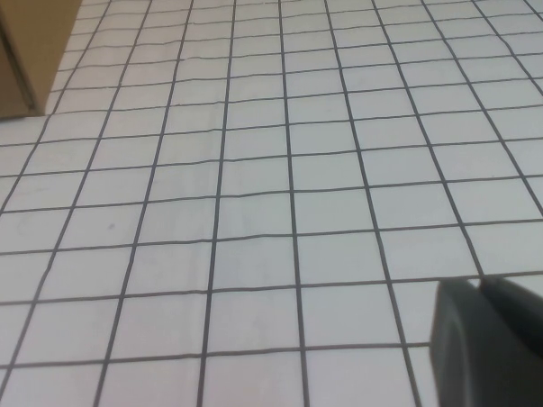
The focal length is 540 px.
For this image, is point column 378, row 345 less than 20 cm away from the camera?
no
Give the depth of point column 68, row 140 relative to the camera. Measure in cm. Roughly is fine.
Point column 68, row 140 sits about 42 cm away.
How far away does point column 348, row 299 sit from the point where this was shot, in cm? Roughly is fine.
Approximately 28 cm.
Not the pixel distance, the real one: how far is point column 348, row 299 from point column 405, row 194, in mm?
The distance is about 92 mm.
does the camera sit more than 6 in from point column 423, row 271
yes
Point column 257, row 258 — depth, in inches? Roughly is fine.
Somewhere near 12 in.
